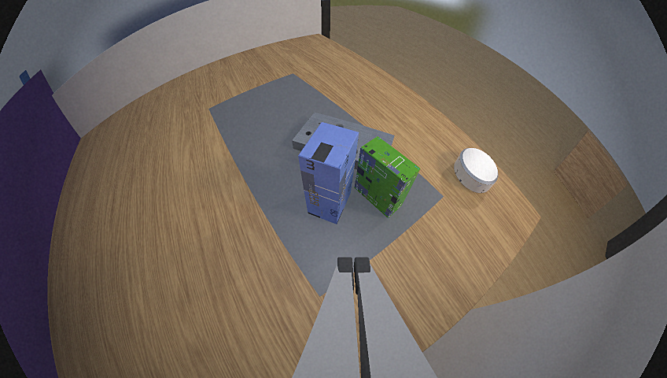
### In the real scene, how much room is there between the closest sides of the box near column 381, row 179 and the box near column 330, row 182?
1 centimetre

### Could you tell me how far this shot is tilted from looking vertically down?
34 deg

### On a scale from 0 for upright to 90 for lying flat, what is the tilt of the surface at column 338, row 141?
90 deg

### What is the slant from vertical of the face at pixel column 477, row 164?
90 deg

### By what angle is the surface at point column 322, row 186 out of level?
90 deg

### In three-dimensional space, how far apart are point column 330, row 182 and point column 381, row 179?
8 centimetres

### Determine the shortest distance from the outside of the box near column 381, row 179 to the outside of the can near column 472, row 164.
13 centimetres

